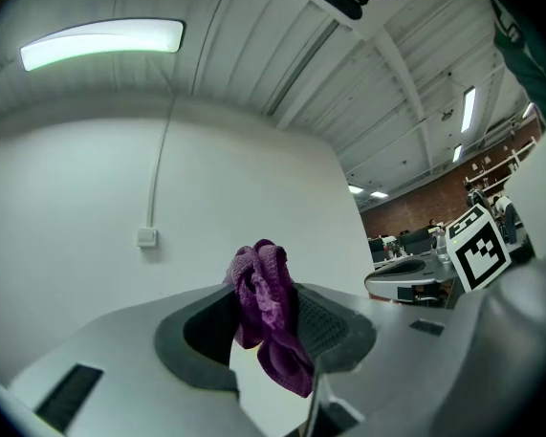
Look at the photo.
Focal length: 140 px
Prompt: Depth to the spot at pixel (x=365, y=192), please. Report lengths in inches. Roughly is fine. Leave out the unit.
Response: 162

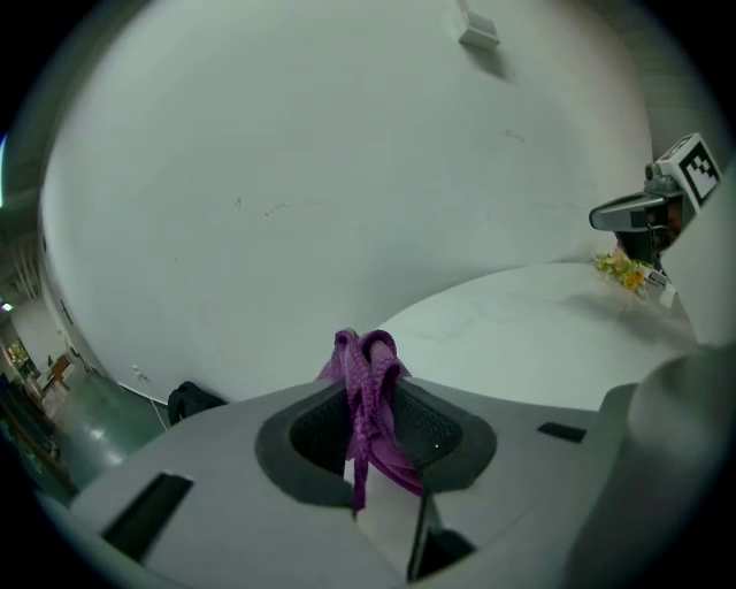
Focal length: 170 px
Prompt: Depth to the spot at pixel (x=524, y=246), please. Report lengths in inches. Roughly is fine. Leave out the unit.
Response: 14

